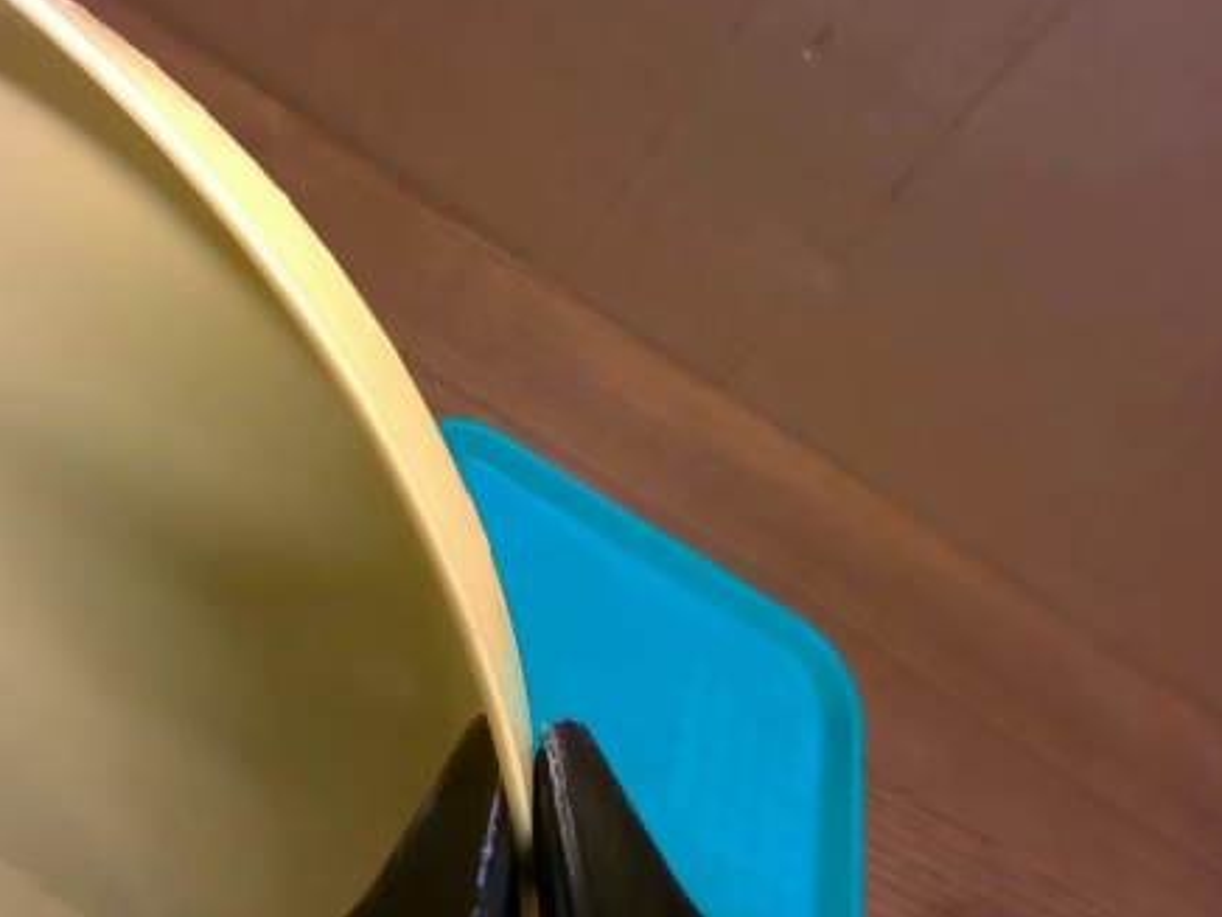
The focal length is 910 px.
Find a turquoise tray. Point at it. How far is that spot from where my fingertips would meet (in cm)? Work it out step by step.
Where the fingertips would meet: at (522, 768), depth: about 9.5 cm
Turquoise tray: at (704, 685), depth: about 48.9 cm
Ahead = object depth - fingertip depth = 48.9 - 9.5 = 39.4 cm
Right of the fingertips: about 9.7 cm
Down from the fingertips: about 10.0 cm
Distance = sqrt(ahead^2 + right^2 + down^2) = sqrt(39.4^2 + 9.7^2 + 10.0^2) = 41.8 cm
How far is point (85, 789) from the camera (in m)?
0.141
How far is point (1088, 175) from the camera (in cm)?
54.0
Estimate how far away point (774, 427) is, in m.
0.694
